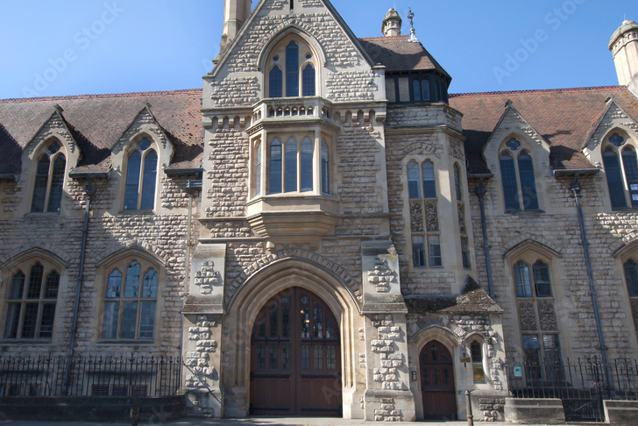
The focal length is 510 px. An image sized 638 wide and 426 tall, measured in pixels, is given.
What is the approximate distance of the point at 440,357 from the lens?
50.2 ft

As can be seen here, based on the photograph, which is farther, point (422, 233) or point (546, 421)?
point (422, 233)

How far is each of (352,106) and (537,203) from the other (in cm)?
755

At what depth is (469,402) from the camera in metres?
9.88

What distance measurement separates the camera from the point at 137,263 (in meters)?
17.4

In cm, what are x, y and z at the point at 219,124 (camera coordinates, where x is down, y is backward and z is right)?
(-304, -1708, -340)

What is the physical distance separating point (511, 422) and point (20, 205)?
57.6 ft

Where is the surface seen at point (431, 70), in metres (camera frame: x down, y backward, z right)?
(-5.09, -18.06, 4.01)

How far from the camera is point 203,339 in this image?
14.8 meters

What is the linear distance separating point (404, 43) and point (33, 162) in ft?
48.8

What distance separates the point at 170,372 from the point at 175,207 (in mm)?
5605

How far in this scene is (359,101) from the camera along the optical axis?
55.1 feet

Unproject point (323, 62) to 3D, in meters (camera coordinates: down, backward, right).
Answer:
(-5.19, -17.32, 0.16)

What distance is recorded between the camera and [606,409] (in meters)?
13.6

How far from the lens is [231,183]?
16.4m

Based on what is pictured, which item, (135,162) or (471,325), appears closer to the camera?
(471,325)

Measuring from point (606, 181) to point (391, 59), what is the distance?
883cm

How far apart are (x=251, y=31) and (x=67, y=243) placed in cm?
993

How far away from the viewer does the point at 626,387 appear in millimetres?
16175

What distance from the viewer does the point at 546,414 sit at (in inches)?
548

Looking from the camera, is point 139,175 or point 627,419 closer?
point 627,419
